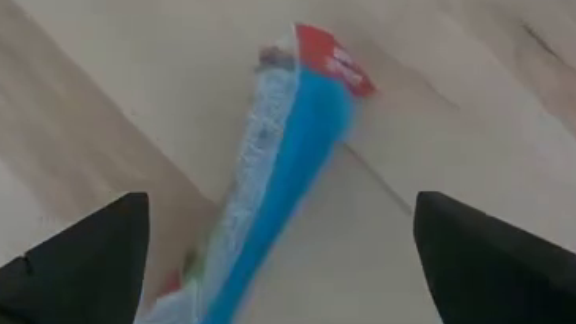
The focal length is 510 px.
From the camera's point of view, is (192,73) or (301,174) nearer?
(301,174)

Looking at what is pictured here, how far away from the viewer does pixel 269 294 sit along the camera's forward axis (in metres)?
0.17

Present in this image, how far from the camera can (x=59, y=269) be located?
69 millimetres

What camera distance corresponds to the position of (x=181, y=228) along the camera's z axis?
16.8 centimetres

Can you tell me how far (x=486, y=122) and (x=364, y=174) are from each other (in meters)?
0.04

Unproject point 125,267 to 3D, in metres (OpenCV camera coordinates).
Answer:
(-0.029, 0.019, 0.090)

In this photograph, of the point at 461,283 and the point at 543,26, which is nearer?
the point at 461,283

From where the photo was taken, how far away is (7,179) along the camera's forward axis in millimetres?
174

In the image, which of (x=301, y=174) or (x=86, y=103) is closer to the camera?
(x=301, y=174)

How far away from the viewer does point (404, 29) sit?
141 mm

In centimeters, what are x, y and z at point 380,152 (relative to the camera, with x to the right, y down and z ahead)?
(2.6, -0.3, 15.1)

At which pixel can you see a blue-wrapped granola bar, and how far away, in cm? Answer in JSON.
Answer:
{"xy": [271, 193], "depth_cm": 12.6}

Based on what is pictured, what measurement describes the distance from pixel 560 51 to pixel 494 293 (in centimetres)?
8.1

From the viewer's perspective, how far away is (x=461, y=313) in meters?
0.09

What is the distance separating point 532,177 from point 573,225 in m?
0.02

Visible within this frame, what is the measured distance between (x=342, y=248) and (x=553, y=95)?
7.1cm

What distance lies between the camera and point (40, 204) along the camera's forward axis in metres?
0.17

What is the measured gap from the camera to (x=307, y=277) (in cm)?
16.5
